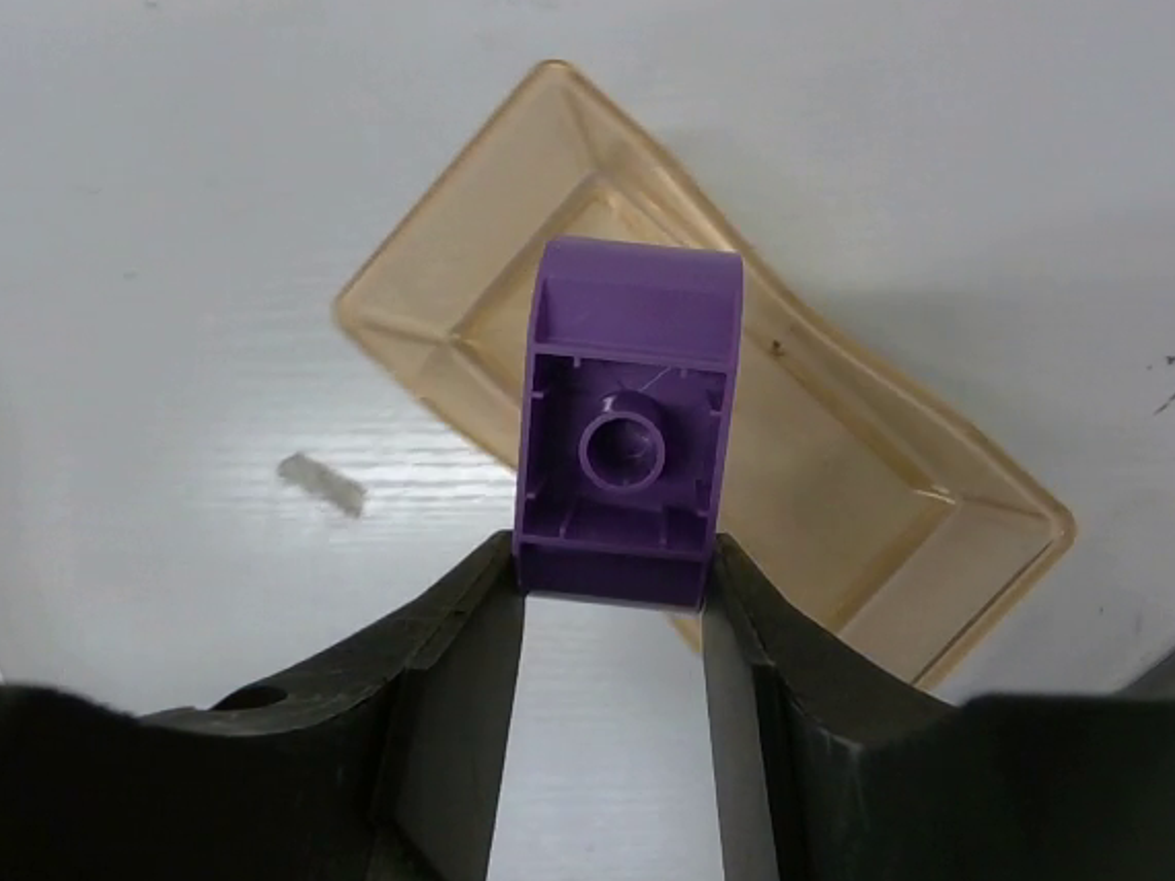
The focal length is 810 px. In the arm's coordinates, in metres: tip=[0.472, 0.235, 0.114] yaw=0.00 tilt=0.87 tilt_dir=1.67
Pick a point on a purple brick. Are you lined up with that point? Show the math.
Purple brick: pixel (632, 357)
Spot straight below the gripper: (612, 552)
Error right in the image ~ 0.008 m
Error up in the image ~ 0.033 m
Image right, in the arm's axes = (cos(yaw), sin(yaw)) = (cos(0.00), sin(0.00)) = (1.000, 0.000)
Image up, in the arm's axes = (-sin(yaw), cos(yaw)) = (0.000, 1.000)
Move = error right * image right + error up * image up = 0.008 * (1.000, 0.000) + 0.033 * (0.000, 1.000) = (0.008, 0.033) m
Goal = tip + move = (0.472, 0.235) + (0.008, 0.033) = (0.480, 0.268) m
Length of the move = sqrt(0.008**2 + 0.033**2) = 0.034 m
Lined up (within 0.02 m)? 0.034 >= 0.02, so no
